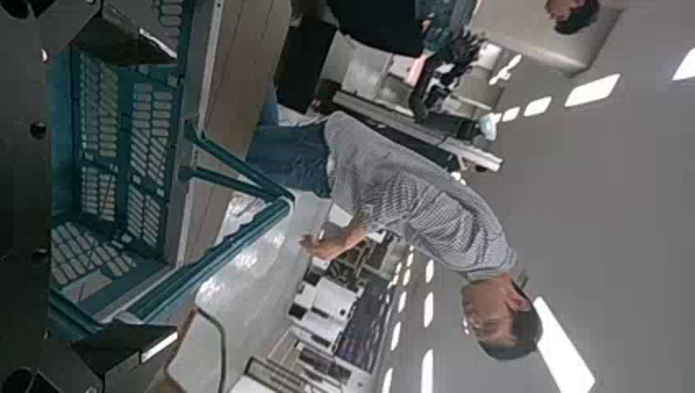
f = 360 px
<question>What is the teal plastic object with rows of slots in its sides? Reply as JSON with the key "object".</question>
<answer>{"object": "crate"}</answer>
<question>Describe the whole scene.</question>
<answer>The view is turned on its side and shows a large indoor room with bright ceiling lights and equipment in the background. A dark-haired man in a patterned shirt and blue jeans stands near a teal plastic container with slotted sides. Other people are partly visible near the top of the picture, and dark gripper parts show along the left edge.</answer>
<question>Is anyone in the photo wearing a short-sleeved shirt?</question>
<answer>Yes, a man is.</answer>
<question>How far does the camera sit from pixel 189,158? Measure in centimeters. Answer in a sentence.</question>
<answer>It's about 35 centimetres away.</answer>
<question>Is the crate at 105,164 at less than 87 centimetres from the camera?</question>
<answer>Yep</answer>
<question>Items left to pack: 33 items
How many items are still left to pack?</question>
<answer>There are 33 items left to pack.</answer>
